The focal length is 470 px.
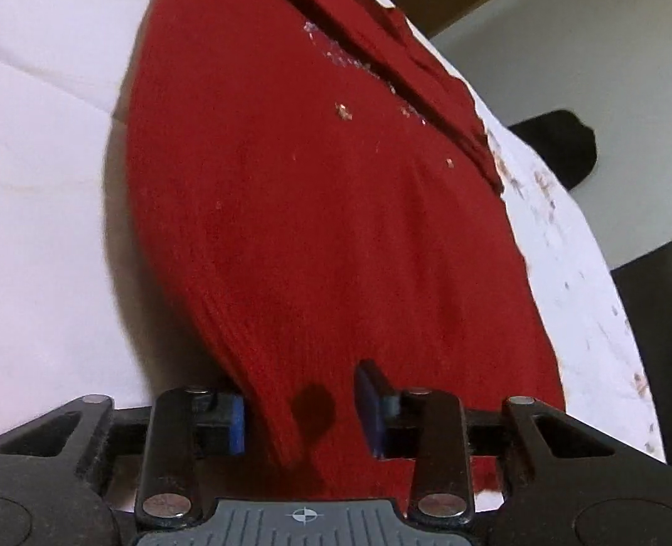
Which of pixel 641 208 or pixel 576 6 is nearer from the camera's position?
pixel 641 208

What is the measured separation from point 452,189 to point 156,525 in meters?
0.37

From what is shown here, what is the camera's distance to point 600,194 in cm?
237.4

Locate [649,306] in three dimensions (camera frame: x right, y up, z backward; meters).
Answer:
(1.454, -0.164, -1.818)

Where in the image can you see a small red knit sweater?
[305,176]

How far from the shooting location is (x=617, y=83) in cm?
238.4

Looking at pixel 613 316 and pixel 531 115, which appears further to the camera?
pixel 531 115

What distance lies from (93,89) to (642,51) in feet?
10.65

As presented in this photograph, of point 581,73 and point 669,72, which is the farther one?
point 581,73

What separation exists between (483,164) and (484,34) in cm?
339.2

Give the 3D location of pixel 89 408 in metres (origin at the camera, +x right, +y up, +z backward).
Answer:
(-0.051, -0.029, -0.086)

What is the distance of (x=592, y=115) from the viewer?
248.7cm

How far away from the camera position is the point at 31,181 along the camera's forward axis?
4.53 inches

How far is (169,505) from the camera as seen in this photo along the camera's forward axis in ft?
0.20

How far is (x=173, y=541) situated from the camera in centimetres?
5.5

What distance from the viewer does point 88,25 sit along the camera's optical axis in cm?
15.2

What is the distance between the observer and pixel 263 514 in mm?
63

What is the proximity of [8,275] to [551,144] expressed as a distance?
2.86 meters
